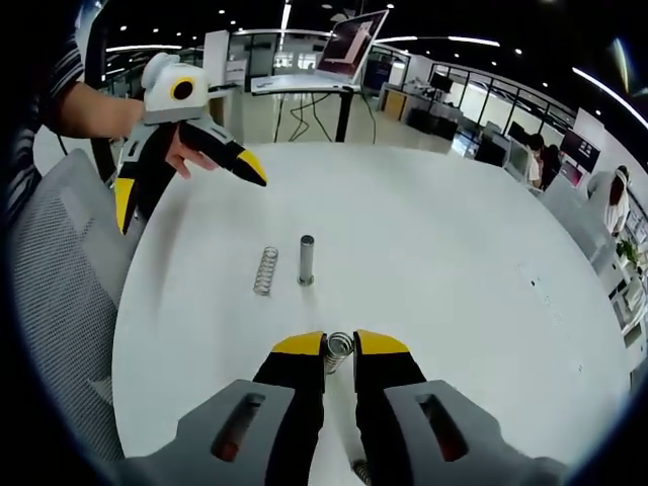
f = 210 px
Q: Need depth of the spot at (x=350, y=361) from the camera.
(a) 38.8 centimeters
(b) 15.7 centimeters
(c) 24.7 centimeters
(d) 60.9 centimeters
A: b
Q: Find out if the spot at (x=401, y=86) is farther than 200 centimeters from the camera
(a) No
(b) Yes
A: b
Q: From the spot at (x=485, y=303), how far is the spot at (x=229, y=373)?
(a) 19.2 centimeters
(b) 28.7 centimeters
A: b
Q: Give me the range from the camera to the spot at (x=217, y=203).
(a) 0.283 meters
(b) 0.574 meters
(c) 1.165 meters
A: a
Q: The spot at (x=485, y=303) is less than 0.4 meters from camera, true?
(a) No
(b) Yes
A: b
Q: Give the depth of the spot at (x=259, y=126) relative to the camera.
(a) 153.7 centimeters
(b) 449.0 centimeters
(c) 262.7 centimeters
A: c
